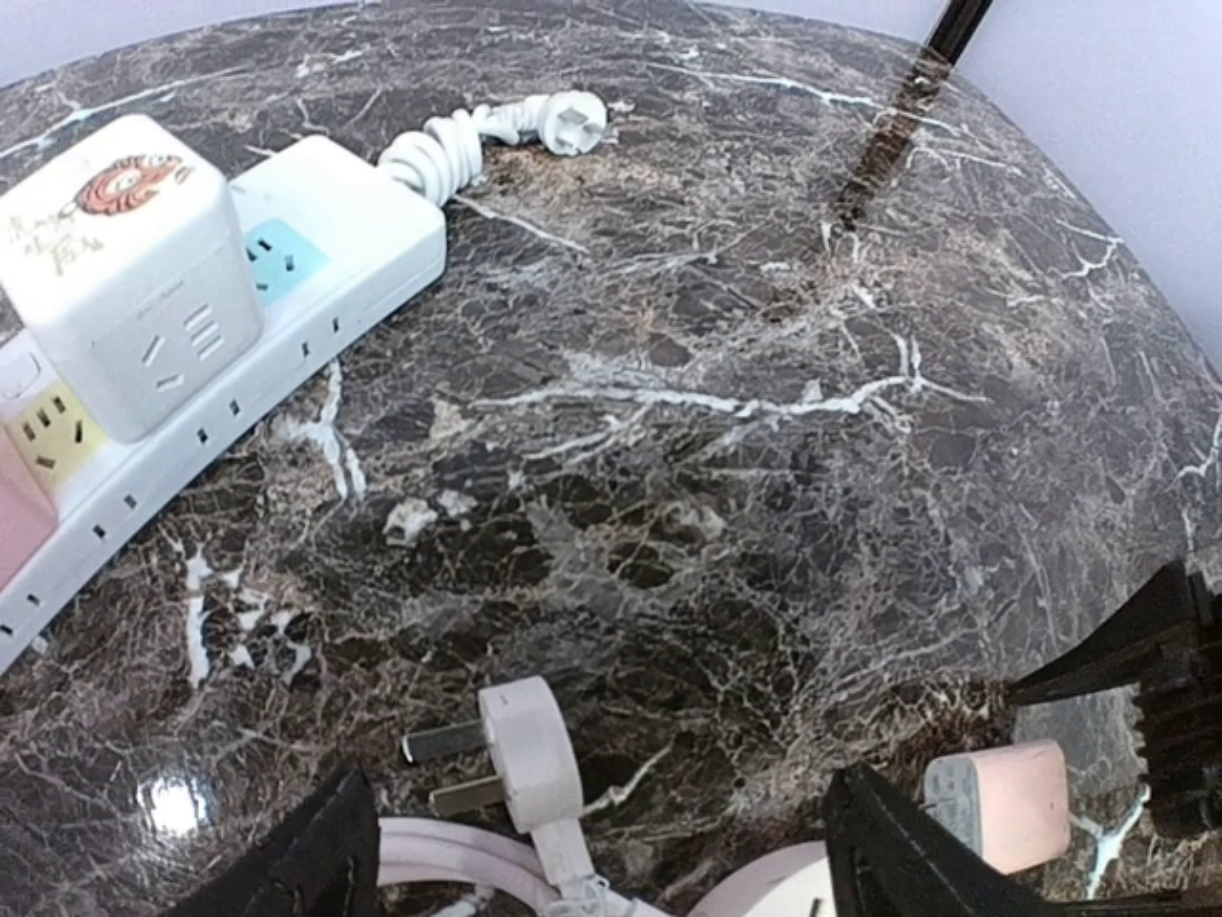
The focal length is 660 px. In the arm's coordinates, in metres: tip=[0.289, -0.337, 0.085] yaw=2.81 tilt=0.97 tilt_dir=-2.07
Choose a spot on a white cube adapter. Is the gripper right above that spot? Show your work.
White cube adapter: at (125, 276)
Spot straight below the gripper: (564, 808)
Offset right in the picture: about -0.105 m
Offset up in the picture: about 0.090 m
Picture right, in the arm's axes = (cos(yaw), sin(yaw)) = (cos(2.81), sin(2.81)) = (-0.946, 0.326)
Picture up, in the arm's axes = (-sin(yaw), cos(yaw)) = (-0.326, -0.946)
Move = offset right * picture right + offset up * picture up = -0.105 * (-0.946, 0.326) + 0.090 * (-0.326, -0.946) = (0.070, -0.119) m
Target = tip + move = (0.289, -0.337) + (0.070, -0.119) = (0.359, -0.456) m
Length of the move = sqrt(0.070^2 + (-0.119)^2) = 0.138 m
Lined up (within 0.02 m)? 0.138 >= 0.02, so no
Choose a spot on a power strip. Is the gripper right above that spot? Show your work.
Power strip: at (340, 243)
Spot straight below the gripper: (564, 808)
Offset right in the picture: about -0.077 m
Offset up in the picture: about 0.159 m
Picture right, in the arm's axes = (cos(yaw), sin(yaw)) = (cos(2.81), sin(2.81)) = (-0.946, 0.326)
Picture up, in the arm's axes = (-sin(yaw), cos(yaw)) = (-0.326, -0.946)
Move = offset right * picture right + offset up * picture up = -0.077 * (-0.946, 0.326) + 0.159 * (-0.326, -0.946) = (0.021, -0.176) m
Target = tip + move = (0.289, -0.337) + (0.021, -0.176) = (0.310, -0.513) m
Length of the move = sqrt(0.021^2 + (-0.176)^2) = 0.177 m
Lined up (within 0.02 m)? 0.177 >= 0.02, so no
